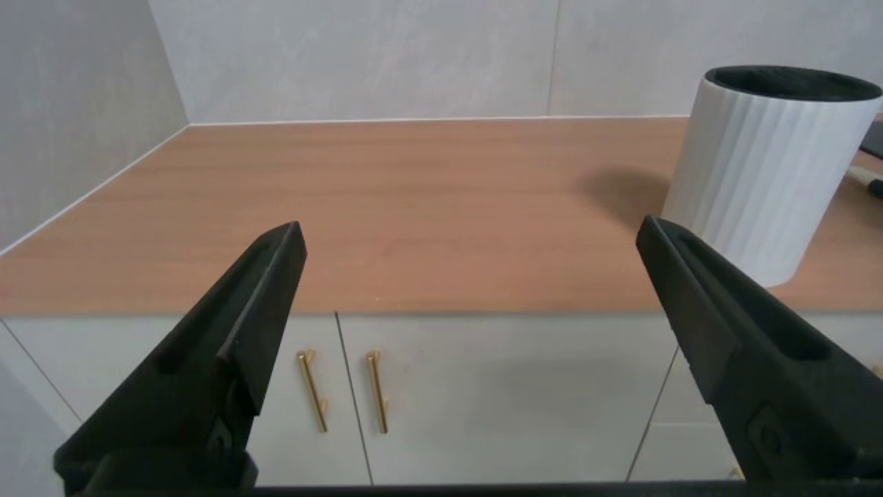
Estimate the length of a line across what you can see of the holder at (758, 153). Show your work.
Actual size: about 14.6 cm
Edge pixels: (690, 118), (833, 192)
Size in the image = sqrt((833 - 690)^2 + (192 - 118)^2) = 161 px
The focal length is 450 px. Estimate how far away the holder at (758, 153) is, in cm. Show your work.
Depth = focal length * actual size / size in the image = 450 * 14.6 / 161 = 40.8 cm
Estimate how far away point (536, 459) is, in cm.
68.0
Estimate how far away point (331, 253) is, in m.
0.538
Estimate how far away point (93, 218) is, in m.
0.623
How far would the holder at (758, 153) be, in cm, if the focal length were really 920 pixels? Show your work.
Depth = focal length * actual size / size in the image = 920 * 14.6 / 161 = 83.4 cm
